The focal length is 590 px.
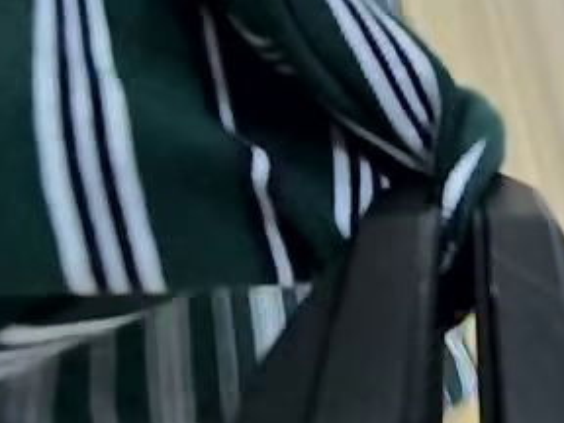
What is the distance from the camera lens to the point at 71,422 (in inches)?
5.22

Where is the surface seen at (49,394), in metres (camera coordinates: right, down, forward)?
(-0.043, 0.034, 0.129)

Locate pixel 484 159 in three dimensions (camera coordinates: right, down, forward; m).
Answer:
(0.030, -0.008, 0.085)

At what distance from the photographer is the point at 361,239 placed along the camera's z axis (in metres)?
0.073

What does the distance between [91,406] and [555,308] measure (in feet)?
0.328

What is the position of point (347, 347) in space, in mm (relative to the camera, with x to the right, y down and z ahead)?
(7, 14, 63)

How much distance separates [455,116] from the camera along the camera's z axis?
89mm

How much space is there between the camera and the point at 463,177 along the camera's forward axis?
0.083 m

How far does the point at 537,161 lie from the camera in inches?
13.79

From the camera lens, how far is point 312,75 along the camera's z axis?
97 mm

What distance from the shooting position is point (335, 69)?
0.093m

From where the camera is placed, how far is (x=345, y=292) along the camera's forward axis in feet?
0.222

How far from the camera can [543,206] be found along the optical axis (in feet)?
0.249
